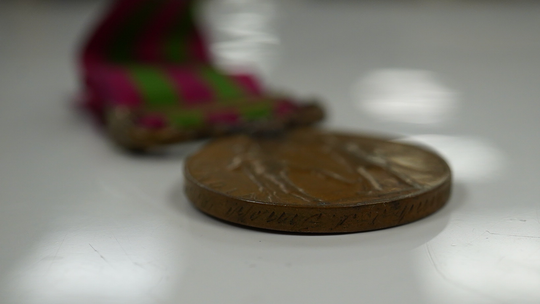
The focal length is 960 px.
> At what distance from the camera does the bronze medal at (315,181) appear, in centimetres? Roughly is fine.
13 centimetres
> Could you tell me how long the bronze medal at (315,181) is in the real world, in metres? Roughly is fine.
0.04 metres
